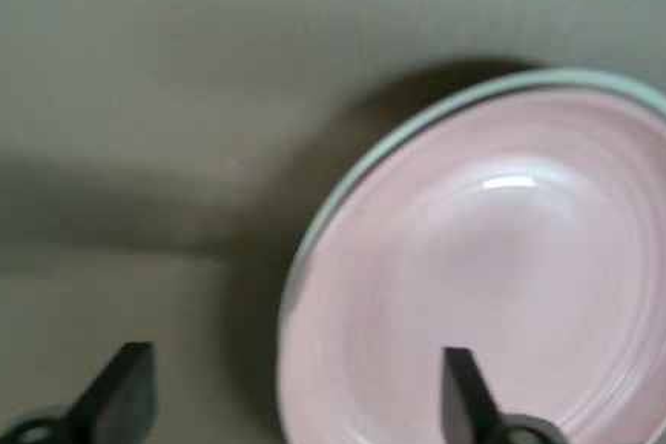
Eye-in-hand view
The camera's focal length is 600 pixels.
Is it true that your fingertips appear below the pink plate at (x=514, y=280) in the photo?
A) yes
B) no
A
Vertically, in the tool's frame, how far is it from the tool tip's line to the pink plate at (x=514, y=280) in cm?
up: 1.0 centimeters
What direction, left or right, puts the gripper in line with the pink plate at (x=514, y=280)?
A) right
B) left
A
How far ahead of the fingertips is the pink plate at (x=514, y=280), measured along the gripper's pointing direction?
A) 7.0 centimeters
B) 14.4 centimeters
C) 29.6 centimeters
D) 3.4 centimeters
A
